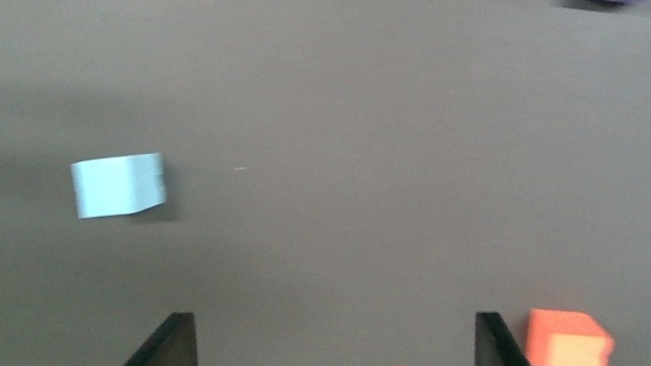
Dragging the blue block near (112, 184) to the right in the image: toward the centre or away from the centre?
toward the centre
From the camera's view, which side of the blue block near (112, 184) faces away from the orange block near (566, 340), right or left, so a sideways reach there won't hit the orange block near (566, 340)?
left
